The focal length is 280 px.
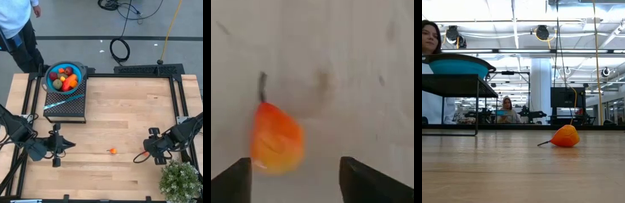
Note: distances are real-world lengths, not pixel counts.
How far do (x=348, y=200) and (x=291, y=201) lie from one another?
69 mm

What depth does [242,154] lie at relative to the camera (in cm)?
15.5

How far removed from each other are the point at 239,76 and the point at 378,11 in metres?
0.09

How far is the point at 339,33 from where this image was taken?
16.1 centimetres

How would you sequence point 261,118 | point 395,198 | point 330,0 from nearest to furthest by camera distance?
point 395,198 < point 261,118 < point 330,0

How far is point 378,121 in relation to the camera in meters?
0.16

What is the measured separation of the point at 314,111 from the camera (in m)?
0.16

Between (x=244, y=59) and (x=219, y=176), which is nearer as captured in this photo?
(x=219, y=176)

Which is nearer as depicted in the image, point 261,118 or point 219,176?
point 219,176

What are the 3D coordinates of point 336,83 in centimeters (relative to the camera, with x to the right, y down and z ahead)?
(1.3, -1.0, 16.1)

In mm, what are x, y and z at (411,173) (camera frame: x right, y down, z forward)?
(55, 41, 163)

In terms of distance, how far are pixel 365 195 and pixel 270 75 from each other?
0.307 feet

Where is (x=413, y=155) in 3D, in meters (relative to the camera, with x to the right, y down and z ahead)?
(0.056, 0.031, 0.164)

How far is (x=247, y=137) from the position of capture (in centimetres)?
15.5

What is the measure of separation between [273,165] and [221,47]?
0.07 m

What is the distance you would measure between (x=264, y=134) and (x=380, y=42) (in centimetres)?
8.3

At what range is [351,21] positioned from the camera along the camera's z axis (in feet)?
0.53

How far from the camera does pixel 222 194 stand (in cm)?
6.8

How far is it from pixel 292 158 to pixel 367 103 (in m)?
0.05

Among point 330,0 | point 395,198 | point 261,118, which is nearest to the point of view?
point 395,198

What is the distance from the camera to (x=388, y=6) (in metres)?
0.16

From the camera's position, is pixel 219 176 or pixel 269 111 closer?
pixel 219 176

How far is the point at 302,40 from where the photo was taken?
159 millimetres
